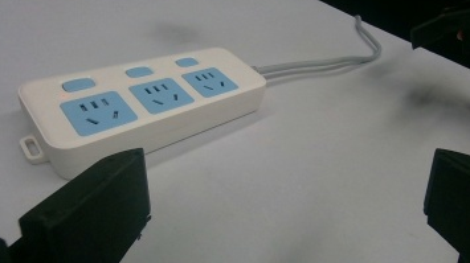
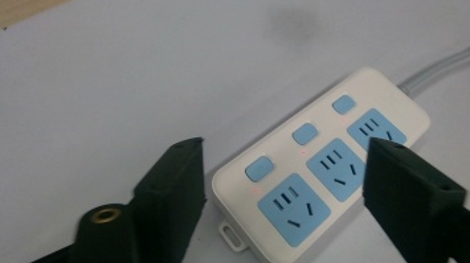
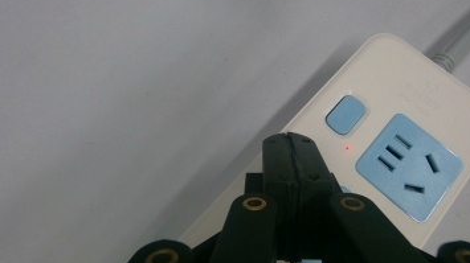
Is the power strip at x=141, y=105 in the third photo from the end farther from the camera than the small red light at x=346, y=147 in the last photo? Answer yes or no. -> yes
